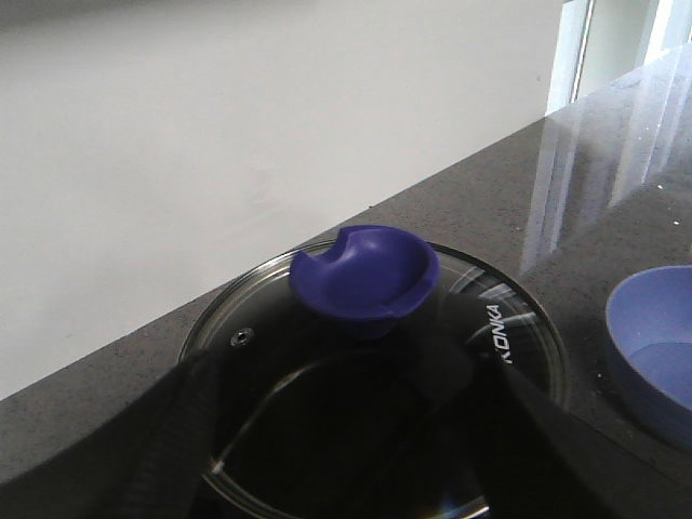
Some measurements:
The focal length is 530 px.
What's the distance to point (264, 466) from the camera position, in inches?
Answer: About 7.6 inches from the camera.
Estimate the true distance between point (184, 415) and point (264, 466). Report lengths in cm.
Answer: Roughly 11.5 centimetres in a straight line.
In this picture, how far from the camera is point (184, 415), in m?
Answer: Close to 0.091 metres.
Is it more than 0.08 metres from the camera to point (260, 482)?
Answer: Yes.
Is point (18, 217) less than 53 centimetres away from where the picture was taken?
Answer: Yes.
